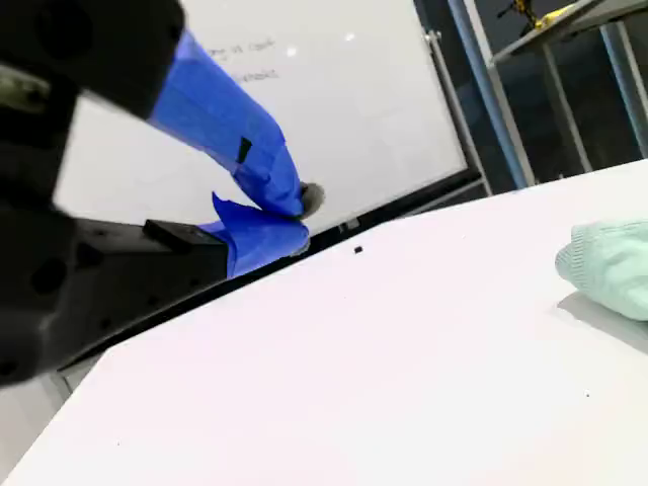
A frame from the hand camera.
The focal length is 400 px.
distant one of point 19,395, the whiteboard at 334,90: the whiteboard at 334,90
point 478,426 depth: 12 cm
